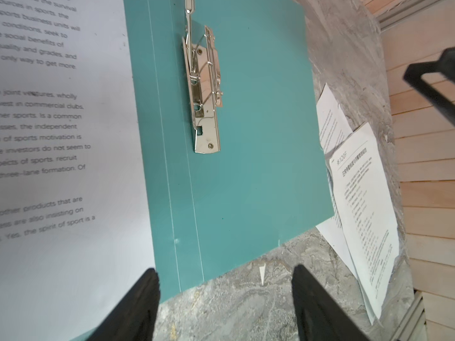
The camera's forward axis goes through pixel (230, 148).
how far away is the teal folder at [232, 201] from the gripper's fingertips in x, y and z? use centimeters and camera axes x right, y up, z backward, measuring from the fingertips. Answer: [0.8, 0.8, -11.9]
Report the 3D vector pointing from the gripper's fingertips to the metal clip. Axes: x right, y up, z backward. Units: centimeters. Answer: [-2.3, 13.9, -10.9]
